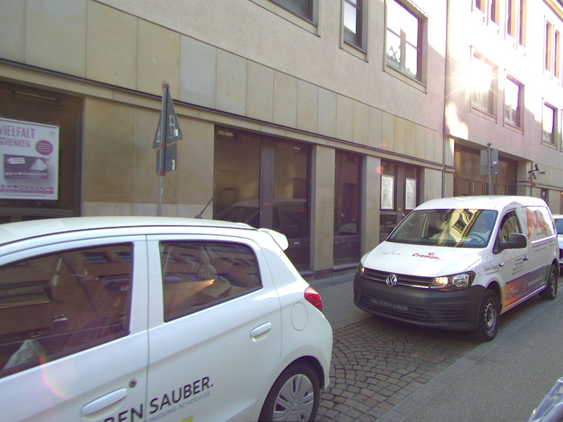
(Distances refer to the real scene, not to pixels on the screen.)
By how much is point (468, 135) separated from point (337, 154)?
6.90m

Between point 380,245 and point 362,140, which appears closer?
point 380,245

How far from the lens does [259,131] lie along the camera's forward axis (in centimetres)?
627

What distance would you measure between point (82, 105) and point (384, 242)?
4512 mm

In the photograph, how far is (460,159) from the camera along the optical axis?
1277 centimetres

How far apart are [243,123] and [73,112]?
248 centimetres

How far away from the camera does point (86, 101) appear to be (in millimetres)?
4403

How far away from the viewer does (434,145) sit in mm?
10711

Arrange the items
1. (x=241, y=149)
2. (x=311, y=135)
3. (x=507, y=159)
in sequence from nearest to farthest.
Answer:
(x=241, y=149) < (x=311, y=135) < (x=507, y=159)

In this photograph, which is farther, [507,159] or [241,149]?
[507,159]

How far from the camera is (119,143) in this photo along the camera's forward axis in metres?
4.66

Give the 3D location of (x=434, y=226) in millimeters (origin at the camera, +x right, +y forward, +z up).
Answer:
(2917, 6601, -287)

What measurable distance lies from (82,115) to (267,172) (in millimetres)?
3068

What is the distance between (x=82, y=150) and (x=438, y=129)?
1002 centimetres

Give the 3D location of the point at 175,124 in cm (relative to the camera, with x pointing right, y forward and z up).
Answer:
(-156, 517, 123)

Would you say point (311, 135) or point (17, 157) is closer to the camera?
point (17, 157)

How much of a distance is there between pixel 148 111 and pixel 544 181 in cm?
1944

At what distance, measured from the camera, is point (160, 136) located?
4.65 m

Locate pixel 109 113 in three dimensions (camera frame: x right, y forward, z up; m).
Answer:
(-2.23, 4.55, 1.21)

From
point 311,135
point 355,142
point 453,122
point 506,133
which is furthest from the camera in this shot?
point 506,133

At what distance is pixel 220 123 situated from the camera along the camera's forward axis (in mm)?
5759

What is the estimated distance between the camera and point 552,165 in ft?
58.7

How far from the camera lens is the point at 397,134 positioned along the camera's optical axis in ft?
30.4
